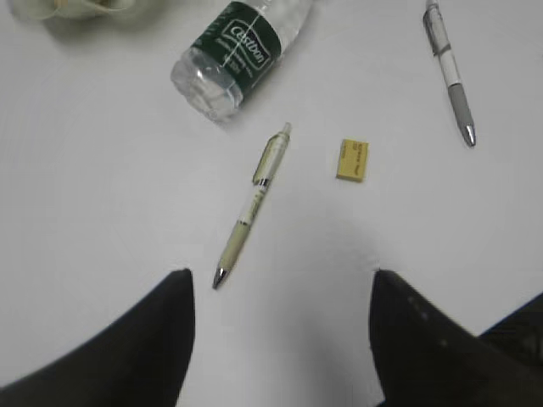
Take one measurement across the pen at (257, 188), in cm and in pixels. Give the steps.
True size ≈ 14.7 cm
Opposite edges: (215, 288), (286, 124)
Size in the image = √((286 - 215)² + (288 - 124)²) = 179 px
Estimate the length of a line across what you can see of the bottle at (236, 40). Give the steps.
True size ≈ 5.6 cm
Opposite edges: (214, 22), (270, 67)
Size in the image = √((270 - 214)² + (67 - 22)²) = 72 px
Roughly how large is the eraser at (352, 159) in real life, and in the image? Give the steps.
True size ≈ 3.2 cm
Opposite edges: (349, 179), (356, 142)
Size in the image = √((356 - 349)² + (179 - 142)²) = 38 px
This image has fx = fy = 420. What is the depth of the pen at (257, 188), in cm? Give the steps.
Distance = focal length · true size / size in the image = 420 · 14.7 / 179 = 34.5 cm
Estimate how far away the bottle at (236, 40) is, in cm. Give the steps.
Distance = focal length · true size / size in the image = 420 · 5.6 / 72 = 32.7 cm
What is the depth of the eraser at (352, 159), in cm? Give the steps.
Distance = focal length · true size / size in the image = 420 · 3.2 / 38 = 35.4 cm
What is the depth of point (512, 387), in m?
0.07
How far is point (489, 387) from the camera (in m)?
0.07
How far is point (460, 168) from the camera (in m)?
0.34
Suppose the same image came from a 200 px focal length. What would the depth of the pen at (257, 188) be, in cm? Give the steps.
Distance = focal length · true size / size in the image = 200 · 14.7 / 179 = 16.4 cm
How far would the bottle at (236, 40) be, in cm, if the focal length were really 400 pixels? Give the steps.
Distance = focal length · true size / size in the image = 400 · 5.6 / 72 = 31.1 cm
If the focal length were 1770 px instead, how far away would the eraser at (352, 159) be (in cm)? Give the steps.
Distance = focal length · true size / size in the image = 1770 · 3.2 / 38 = 149.1 cm
